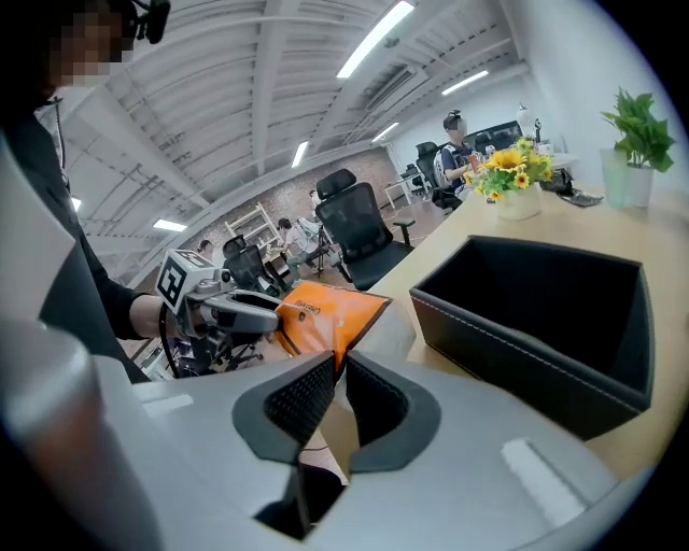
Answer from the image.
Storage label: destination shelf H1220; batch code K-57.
Operator: What's the 3D distance the pack at (x=322, y=313) to the spot at pixel (x=253, y=181)?
Robot: They're about 15.8 feet apart.
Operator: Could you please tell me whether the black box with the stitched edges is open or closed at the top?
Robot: The black box is open at the top.
Operator: Which lies at the greater depth: the pack at (x=322, y=313) or the spot at pixel (x=219, y=211)?
Robot: The spot at pixel (x=219, y=211) is further.
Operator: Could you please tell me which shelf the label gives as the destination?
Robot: Shelf H1220
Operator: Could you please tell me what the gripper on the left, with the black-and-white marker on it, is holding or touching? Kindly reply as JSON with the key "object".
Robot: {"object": "orange and white soft pack"}
Operator: The spot at pixel (x=202, y=227): less than 5 feet from camera? (Y/N)
Robot: N
Operator: What depth does the camera see the spot at pixel (x=257, y=220) at?
Robot: About 12.8 feet.
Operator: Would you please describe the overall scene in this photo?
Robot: This is a wide, fisheye view of an office-like room with a white ceiling, strip lights and black office chairs. A light wooden table holds a black box, yellow flowers and a green potted plant, with gripper jaws in the foreground. A person stands close by on the left, and other people are sitting further back.
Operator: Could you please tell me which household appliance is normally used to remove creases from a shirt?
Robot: An iron
